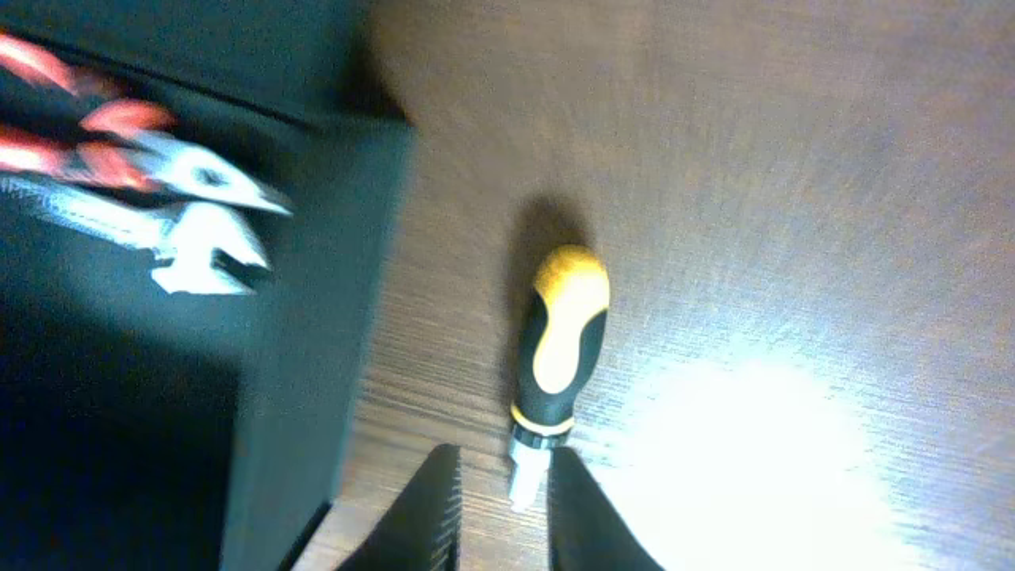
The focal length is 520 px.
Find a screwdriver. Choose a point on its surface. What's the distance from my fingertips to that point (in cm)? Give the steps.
Where the fingertips would meet: pixel (501, 472), depth ≈ 9.5 cm
Screwdriver: pixel (565, 322), depth ≈ 17.2 cm
Forward = object depth − fingertip depth = 17.2 − 9.5 = 7.7 cm
Right of the fingertips ≈ 2.1 cm
Down from the fingertips ≈ -2.2 cm
Distance = √(forward² + right² + down²) = √(7.7² + 2.1² + (-2.2)²) = 8.3 cm
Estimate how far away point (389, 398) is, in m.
0.22
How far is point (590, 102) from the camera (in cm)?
17.8
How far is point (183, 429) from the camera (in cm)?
24.1
